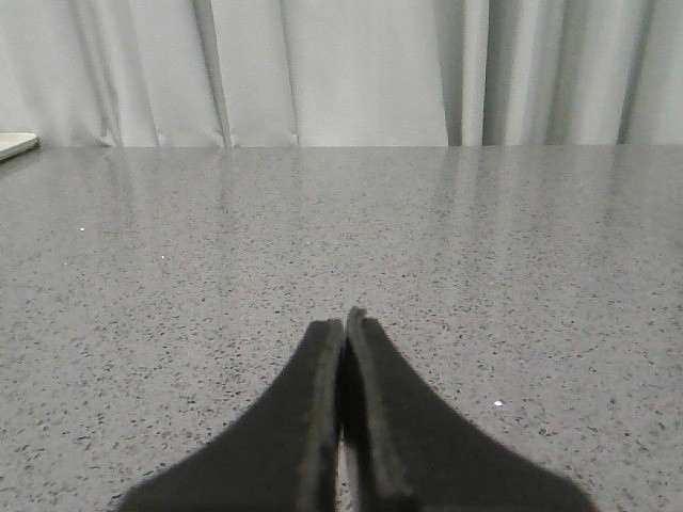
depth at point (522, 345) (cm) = 27.1
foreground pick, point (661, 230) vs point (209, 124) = point (661, 230)
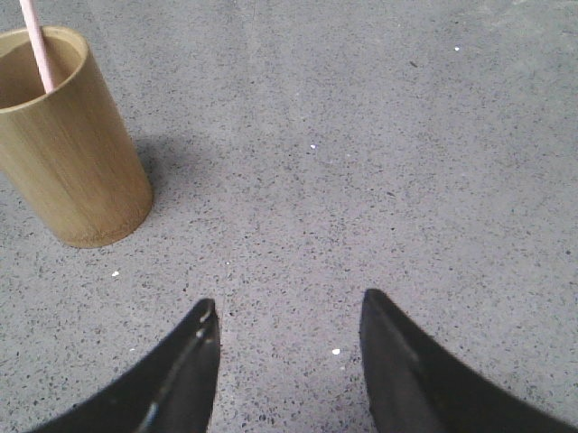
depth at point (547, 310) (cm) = 28.2
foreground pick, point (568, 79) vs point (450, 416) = point (450, 416)
